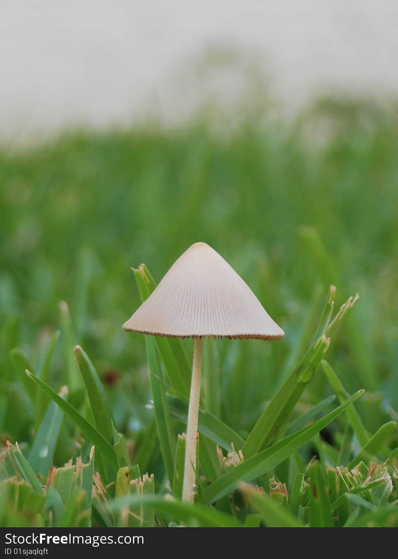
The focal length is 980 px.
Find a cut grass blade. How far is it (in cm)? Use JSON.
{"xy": [270, 456], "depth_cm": 22.4}
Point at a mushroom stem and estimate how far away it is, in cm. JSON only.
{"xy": [192, 423], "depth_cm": 21.9}
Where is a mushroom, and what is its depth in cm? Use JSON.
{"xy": [201, 316], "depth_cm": 20.4}
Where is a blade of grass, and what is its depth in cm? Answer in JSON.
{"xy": [158, 392], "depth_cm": 24.6}
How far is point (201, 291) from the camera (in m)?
0.210
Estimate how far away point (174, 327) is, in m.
0.202
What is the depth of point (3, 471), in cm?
23.4
